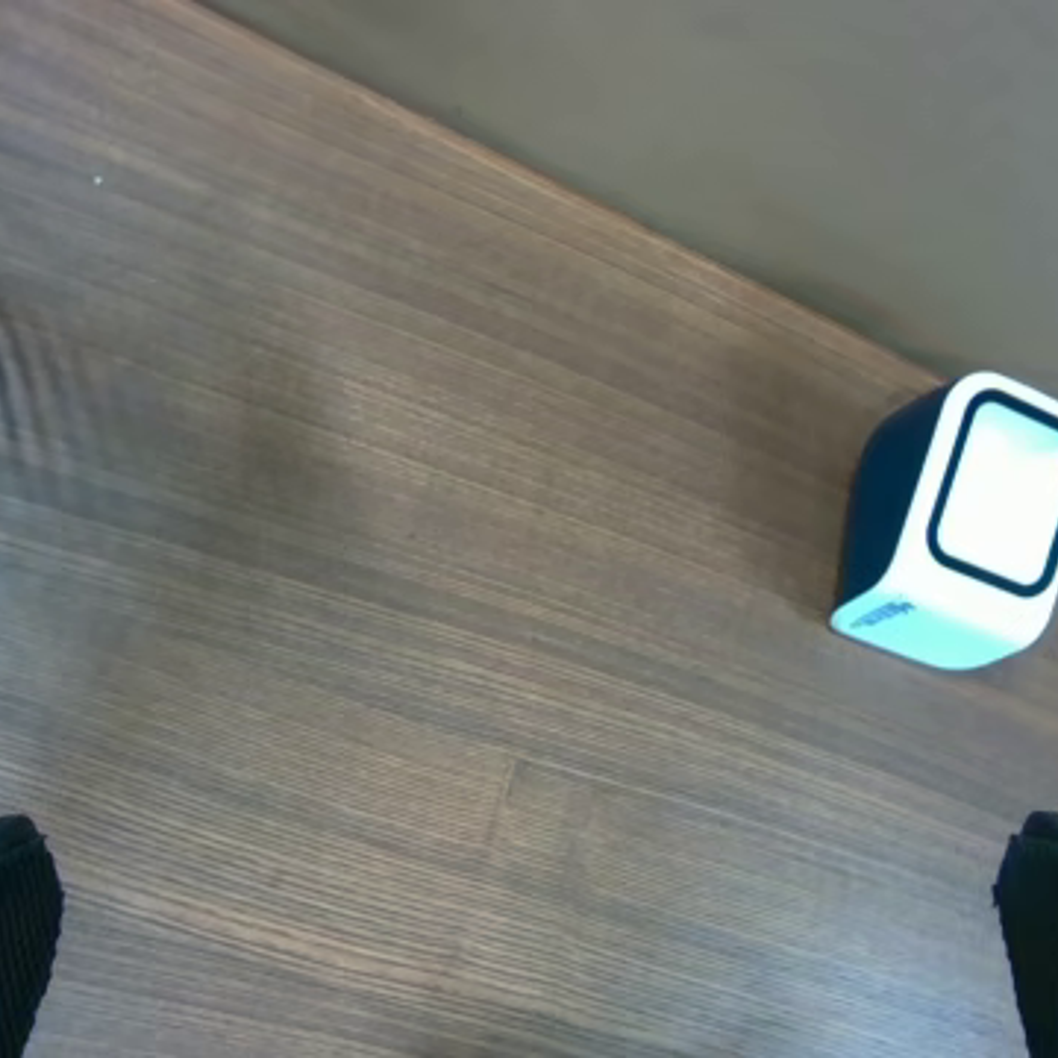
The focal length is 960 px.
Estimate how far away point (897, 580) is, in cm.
42.3
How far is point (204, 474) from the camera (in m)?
0.391
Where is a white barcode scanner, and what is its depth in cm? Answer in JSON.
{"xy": [974, 486], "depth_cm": 42.5}
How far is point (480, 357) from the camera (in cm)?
44.8
